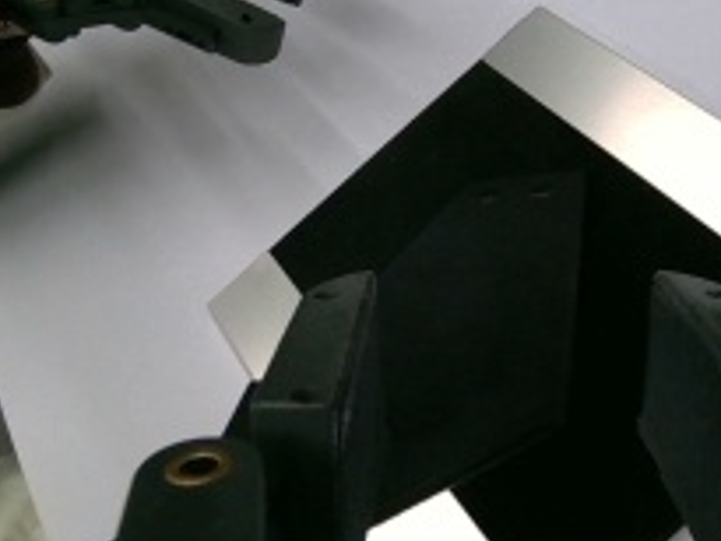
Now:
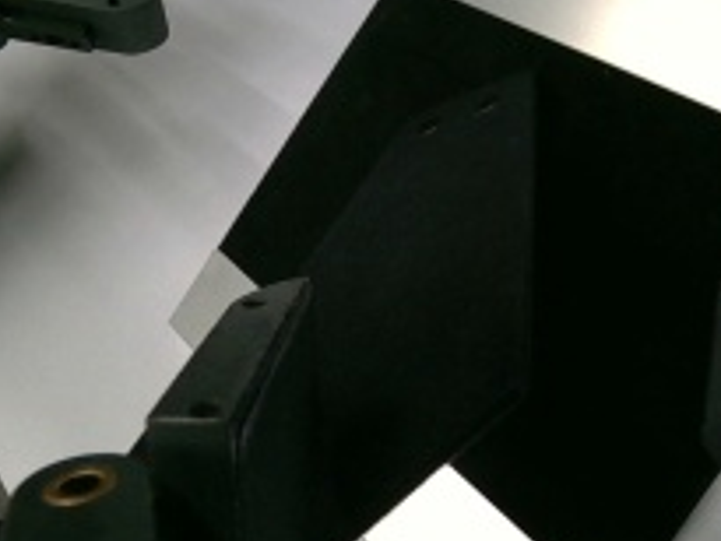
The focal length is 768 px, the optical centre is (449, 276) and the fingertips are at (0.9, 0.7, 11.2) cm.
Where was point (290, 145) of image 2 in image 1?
[355, 178]
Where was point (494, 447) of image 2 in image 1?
[503, 476]
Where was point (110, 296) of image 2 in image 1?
[151, 268]
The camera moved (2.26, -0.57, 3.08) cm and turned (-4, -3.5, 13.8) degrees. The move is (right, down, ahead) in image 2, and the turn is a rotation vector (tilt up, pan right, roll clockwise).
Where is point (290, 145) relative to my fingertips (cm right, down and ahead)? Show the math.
Match in image 1: (355, 178)
Lens distortion: small
Corrected for the turn = (355, 178) rotated by (4, 3.5, -13.8) degrees = (374, 144)
Disparity in x = 374 - 290 = 84 px
Pixels from centre = 374 - 449 = -75 px
Depth = (focal length × move right - pixels from centre × move ahead) / disparity = (768 × 2.26 - (-75) × 3.08) / 84 = (1735.68 - (-231)) / 84 = 1966.68 / 84 = 23.4 cm
Right of the camera = (x - centre x) × depth / focal length = (290 - 449) × 23.4 / 768 = -4.8 cm
Down from the camera = (y - centre y) × depth / focal length = (145 - 276) × 23.4 / 768 = -4.0 cm
Offset = (right, down, depth) - fingertips = (-4.8, -4.0, 23.4) - (0.9, 0.7, 11.2) = (-5.7, -4.7, 12.2) cm
Between the fingers? no
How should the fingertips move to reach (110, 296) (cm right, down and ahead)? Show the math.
Match in image 1: (151, 268)
Lens distortion: small
Corrected for the turn = (151, 268) rotated by (4, 3.5, -13.8) degrees = (204, 280)
Disparity in x = 204 - 110 = 94 px
Pixels from centre = 204 - 449 = -245 px
Depth = (focal length × move right - pixels from centre × move ahead) / disparity = (768 × 2.26 - (-245) × 3.08) / 94 = (1735.68 - (-754.6)) / 94 = 2490.28 / 94 = 26.5 cm
Right of the camera = (x - centre x) × depth / focal length = (110 - 449) × 26.5 / 768 = -11.7 cm
Down from the camera = (y - centre y) × depth / focal length = (296 - 276) × 26.5 / 768 = 0.7 cm
Offset = (right, down, depth) - fingertips = (-11.7, 0.7, 26.5) - (0.9, 0.7, 11.2) = (-12.6, 0.0, 15.3) cm
Between the fingers? no
